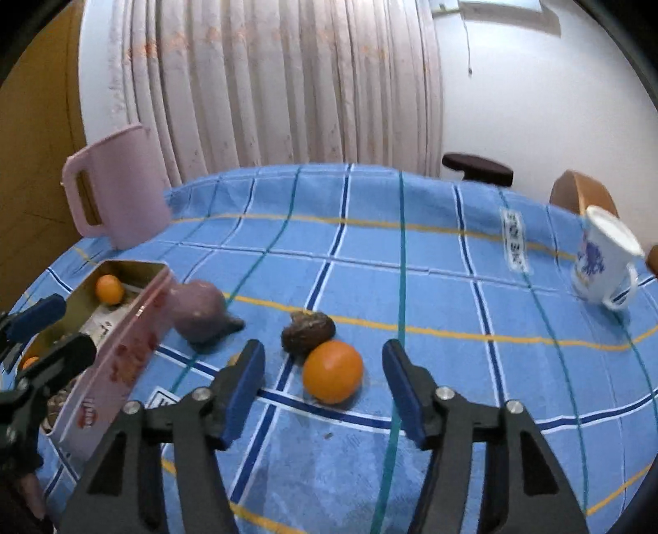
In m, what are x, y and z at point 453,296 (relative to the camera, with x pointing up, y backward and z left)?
(-0.014, -0.210, -0.123)

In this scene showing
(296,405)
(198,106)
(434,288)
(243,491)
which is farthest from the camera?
(198,106)

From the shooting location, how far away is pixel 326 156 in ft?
4.278

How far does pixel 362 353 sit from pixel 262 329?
83mm

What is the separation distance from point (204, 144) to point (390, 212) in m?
0.971

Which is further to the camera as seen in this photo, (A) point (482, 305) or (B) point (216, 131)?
(B) point (216, 131)

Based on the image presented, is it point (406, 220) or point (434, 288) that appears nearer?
point (434, 288)

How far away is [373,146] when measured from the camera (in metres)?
1.524

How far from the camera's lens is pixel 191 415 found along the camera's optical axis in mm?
62

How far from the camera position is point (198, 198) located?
0.420 metres

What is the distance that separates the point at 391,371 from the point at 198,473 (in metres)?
0.083

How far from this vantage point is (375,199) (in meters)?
0.318

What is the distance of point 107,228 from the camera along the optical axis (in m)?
0.332

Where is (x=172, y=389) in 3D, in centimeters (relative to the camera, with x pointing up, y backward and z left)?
(-8.2, -15.5, 11.3)

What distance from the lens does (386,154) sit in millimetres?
1653

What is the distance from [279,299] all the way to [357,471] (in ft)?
0.523

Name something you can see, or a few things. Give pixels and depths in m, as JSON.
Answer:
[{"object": "pink jug", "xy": [117, 187], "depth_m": 0.303}, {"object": "metal tin tray", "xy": [123, 349], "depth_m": 0.149}, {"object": "purple fruit", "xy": [198, 306], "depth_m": 0.169}, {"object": "dark brown fruit", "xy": [307, 327], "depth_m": 0.164}, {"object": "small orange", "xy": [333, 377], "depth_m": 0.137}]

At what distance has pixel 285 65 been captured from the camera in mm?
897
